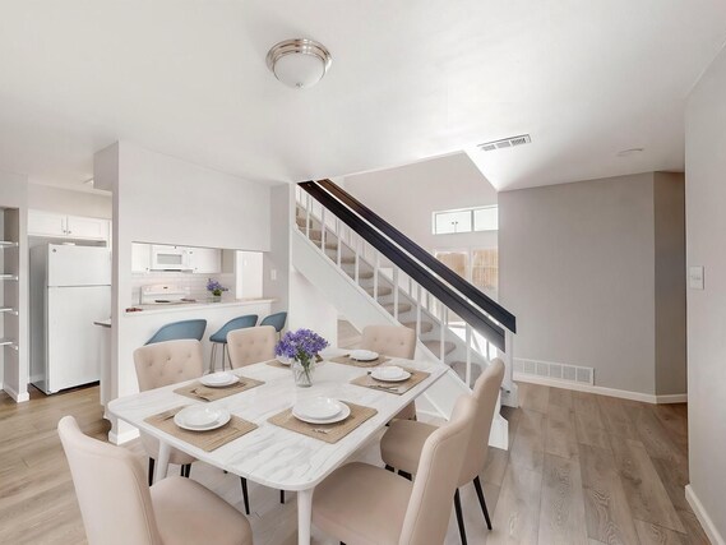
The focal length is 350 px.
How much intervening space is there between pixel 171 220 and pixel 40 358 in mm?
2572

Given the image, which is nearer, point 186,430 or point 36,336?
point 186,430

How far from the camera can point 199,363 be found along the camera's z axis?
7.21 ft

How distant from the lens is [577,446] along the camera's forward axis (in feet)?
9.10

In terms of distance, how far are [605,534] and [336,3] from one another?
2795mm

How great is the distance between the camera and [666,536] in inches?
72.9

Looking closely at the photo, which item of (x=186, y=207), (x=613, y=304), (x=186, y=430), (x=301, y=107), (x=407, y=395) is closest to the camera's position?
(x=186, y=430)

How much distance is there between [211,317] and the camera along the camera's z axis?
3585 mm

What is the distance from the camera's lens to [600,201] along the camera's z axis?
4010 mm

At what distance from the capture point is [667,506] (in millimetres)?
2091

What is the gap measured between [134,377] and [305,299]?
2.01 meters

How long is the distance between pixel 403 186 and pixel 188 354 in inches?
231

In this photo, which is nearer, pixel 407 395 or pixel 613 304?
pixel 407 395

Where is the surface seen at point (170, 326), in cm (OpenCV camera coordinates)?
(-171, 47, 298)

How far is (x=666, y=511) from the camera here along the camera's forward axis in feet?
6.72

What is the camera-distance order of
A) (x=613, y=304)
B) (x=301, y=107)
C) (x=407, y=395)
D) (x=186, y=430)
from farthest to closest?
(x=613, y=304), (x=301, y=107), (x=407, y=395), (x=186, y=430)

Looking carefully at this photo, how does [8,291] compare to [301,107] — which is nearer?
[301,107]

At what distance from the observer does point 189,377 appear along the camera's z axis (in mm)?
2142

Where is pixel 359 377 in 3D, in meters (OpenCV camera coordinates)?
(-0.03, 0.59, 1.97)

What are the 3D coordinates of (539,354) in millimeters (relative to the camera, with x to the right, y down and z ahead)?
(2107, 986, 4293)

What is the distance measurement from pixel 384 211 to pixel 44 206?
5496 millimetres

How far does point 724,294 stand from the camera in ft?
5.66

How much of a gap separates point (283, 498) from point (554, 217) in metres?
4.04
